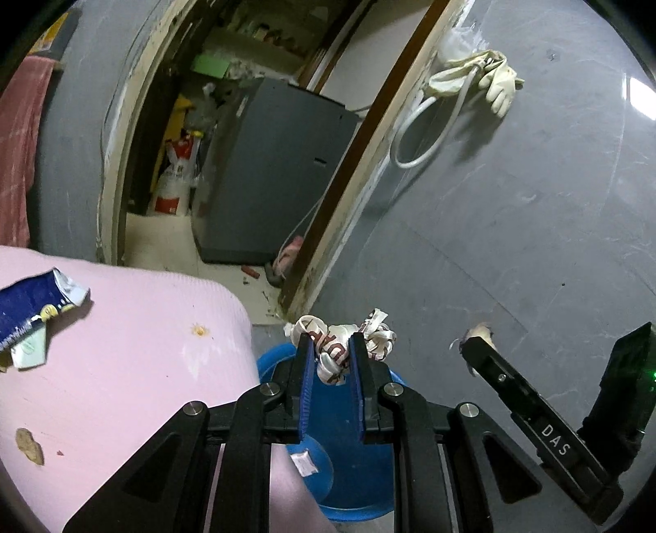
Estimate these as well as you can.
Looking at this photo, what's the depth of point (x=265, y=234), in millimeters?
about 1134 mm
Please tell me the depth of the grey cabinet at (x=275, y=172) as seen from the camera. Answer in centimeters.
about 96.8 cm
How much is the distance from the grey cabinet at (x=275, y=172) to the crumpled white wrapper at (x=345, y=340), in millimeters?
about 990 mm
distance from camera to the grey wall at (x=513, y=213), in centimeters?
about 49.7 cm
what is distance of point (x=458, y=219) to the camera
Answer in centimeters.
about 62.5 cm
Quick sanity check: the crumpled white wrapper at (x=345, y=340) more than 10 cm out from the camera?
yep
